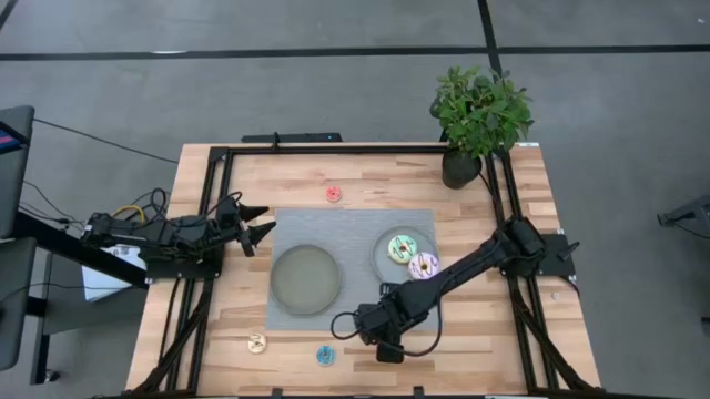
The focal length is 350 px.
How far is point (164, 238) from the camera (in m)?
0.828
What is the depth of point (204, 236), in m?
0.806
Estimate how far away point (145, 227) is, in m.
0.852
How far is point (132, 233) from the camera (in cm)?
84.7
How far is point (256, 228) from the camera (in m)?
0.874
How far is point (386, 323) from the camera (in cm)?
71.5
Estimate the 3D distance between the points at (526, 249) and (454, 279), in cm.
14.9
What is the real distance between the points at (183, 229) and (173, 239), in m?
0.067
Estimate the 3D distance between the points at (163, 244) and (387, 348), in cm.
57.2
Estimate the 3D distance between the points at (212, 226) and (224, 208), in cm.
7.0
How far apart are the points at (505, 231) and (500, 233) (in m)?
0.042
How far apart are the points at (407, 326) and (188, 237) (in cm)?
50.0
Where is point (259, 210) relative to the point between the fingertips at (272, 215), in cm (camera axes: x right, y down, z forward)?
-3.8, -1.4, 1.0
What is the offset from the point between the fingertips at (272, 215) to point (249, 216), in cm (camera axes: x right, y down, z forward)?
-6.5, 0.4, 1.3
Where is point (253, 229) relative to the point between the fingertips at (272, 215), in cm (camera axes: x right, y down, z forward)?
-3.1, 3.2, -6.6
